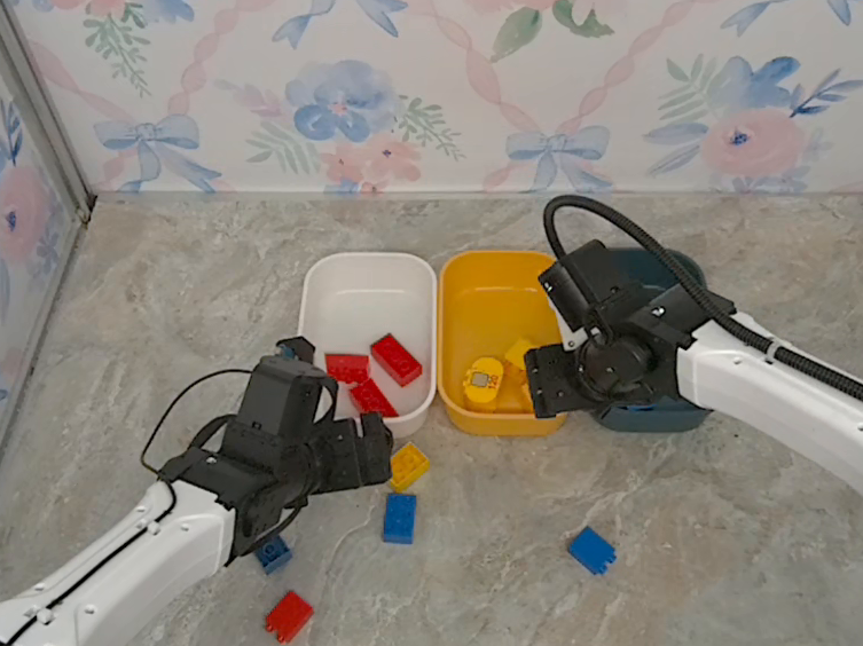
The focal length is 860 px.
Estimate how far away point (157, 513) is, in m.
0.569
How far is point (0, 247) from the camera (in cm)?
107.1
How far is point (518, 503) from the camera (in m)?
0.945
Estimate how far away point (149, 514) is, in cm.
56.9
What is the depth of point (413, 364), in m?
1.027
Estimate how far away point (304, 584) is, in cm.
88.5
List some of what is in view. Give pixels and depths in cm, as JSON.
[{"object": "red small brick", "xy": [292, 612], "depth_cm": 87.9}]
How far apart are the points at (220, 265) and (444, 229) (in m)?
0.309
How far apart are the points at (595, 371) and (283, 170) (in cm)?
66.0
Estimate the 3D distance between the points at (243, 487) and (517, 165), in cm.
73.1
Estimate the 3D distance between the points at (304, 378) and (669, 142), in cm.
71.6
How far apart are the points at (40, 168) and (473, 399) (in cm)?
68.3
